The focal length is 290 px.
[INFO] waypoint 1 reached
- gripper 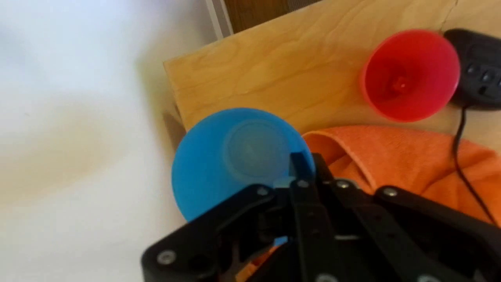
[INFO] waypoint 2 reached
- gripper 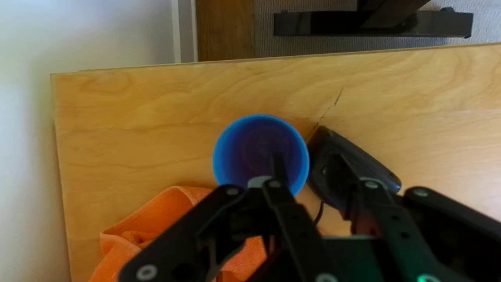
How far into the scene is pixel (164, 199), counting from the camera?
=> About 33.6 cm.
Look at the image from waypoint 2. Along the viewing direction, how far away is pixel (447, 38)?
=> About 96.9 cm.
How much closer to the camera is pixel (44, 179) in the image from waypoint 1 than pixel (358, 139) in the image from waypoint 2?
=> 5.3 cm.
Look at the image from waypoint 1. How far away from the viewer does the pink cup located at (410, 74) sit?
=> About 31.0 cm.
